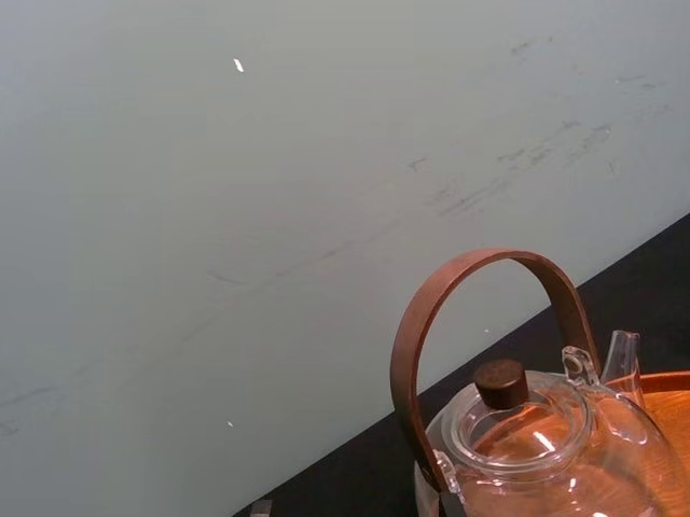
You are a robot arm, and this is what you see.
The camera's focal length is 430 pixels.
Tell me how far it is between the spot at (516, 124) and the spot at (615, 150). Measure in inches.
5.3 inches
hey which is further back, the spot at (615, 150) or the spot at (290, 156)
the spot at (615, 150)
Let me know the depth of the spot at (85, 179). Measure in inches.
14.0 inches
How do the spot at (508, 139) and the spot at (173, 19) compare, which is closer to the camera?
the spot at (173, 19)
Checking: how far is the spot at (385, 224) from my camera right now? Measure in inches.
16.8 inches
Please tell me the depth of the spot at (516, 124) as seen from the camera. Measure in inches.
17.5 inches
